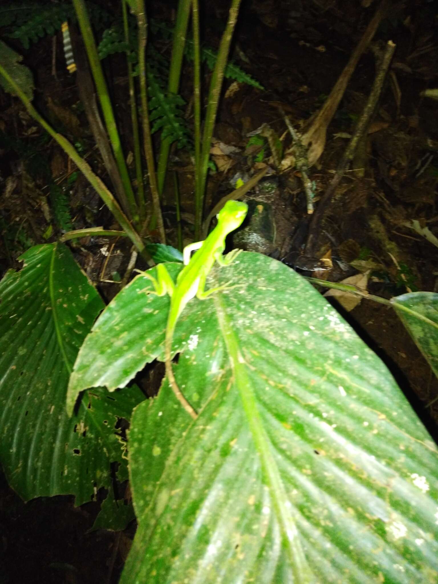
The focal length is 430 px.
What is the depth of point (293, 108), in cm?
58.9
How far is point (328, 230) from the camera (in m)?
0.515
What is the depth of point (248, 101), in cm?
60.1
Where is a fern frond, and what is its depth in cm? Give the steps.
Position in the image: (167, 113)
Edge pixels: (148, 67), (183, 147)
Span in pixels = sqrt((183 - 148)^2 + (147 - 67)^2) = 87 px
Physical span: about 8.8 cm
Depth = focal length * physical span / span in pixels = 430 * 8.8 / 87 = 43.5 cm
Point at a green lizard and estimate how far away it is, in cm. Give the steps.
Position in the image: (195, 279)
Edge pixels: (170, 386), (230, 200)
Span in pixels = sqrt((230 - 170)^2 + (386 - 200)^2) = 195 px
Physical span: about 14.5 cm
Depth = focal length * physical span / span in pixels = 430 * 14.5 / 195 = 32.0 cm
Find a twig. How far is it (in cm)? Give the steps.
Position in the image: (350, 149)
Edge pixels: (304, 254), (393, 44)
Span in pixels = sqrt((393 - 304)^2 + (254 - 44)^2) = 228 px
Physical span: about 24.2 cm
Depth = focal length * physical span / span in pixels = 430 * 24.2 / 228 = 45.6 cm
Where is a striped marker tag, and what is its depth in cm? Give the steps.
Position in the image: (68, 48)
Edge pixels: (64, 22), (72, 72)
Span in pixels = sqrt((72 - 64)^2 + (72 - 22)^2) = 51 px
Physical span: about 5.0 cm
Depth = focal length * physical span / span in pixels = 430 * 5.0 / 51 = 42.2 cm
